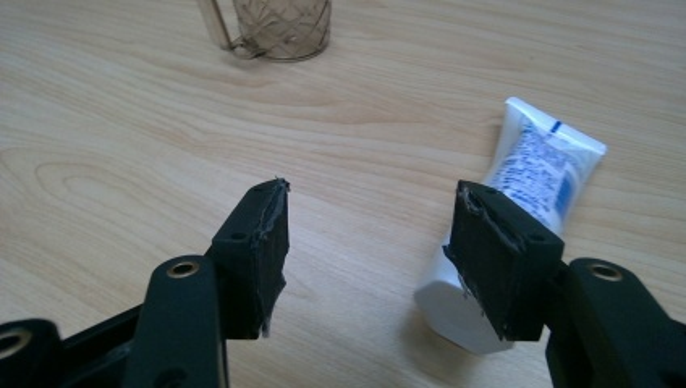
Question: nearer the camera? the tube seen at (541, 165) or the spot at (351, 34)
A. the spot at (351, 34) B. the tube seen at (541, 165)
Answer: B. the tube seen at (541, 165)

Question: The spot at (651, 76) from the tube seen at (541, 165), distance?
A. 0.114 m B. 0.363 m C. 0.204 m D. 0.064 m
Answer: C. 0.204 m

Question: What distance separates the spot at (416, 282) from the camera?
A. 0.156 m B. 0.111 m
Answer: A. 0.156 m

